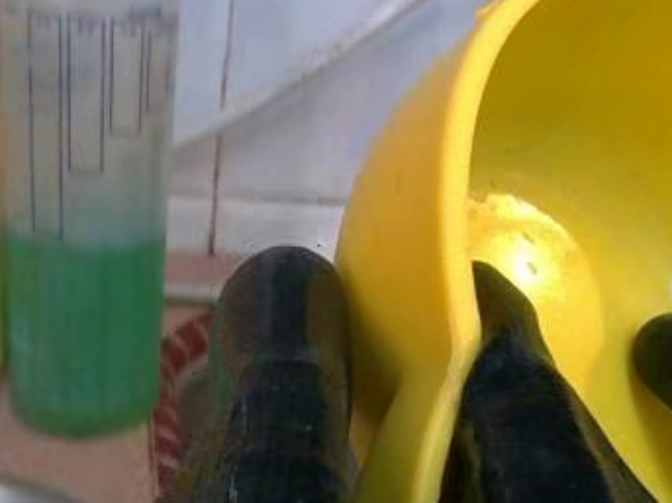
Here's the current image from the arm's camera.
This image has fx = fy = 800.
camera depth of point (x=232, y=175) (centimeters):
48.2
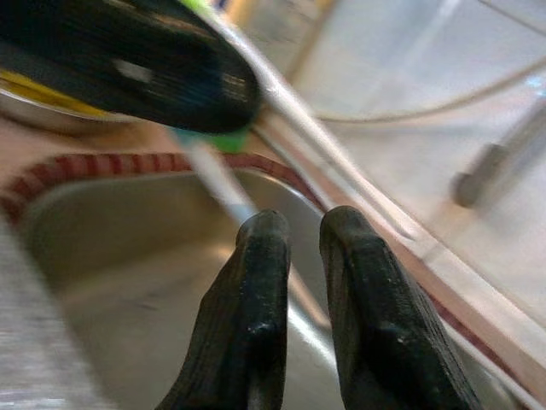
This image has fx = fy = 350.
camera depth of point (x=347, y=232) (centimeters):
8.2
